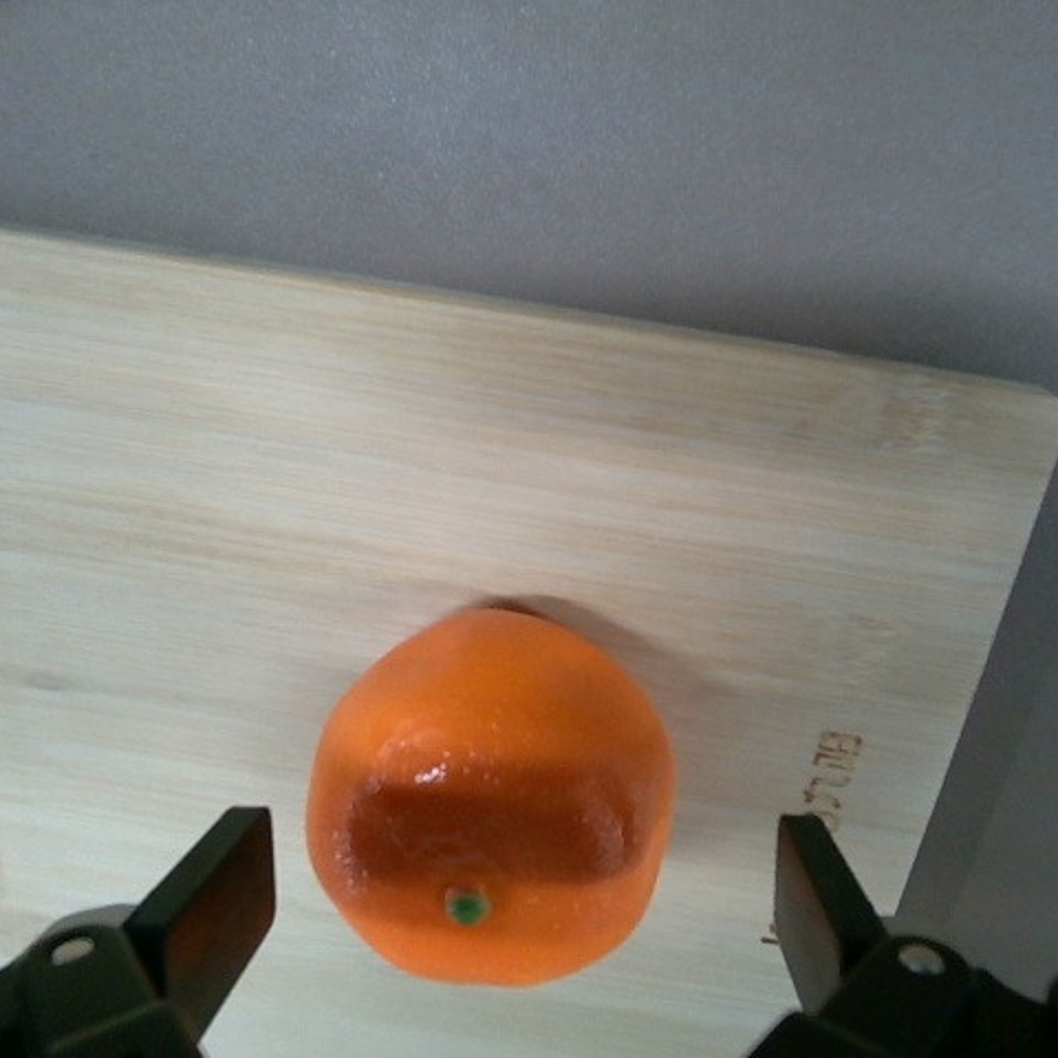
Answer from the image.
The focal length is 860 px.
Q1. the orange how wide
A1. Approx. 71 mm

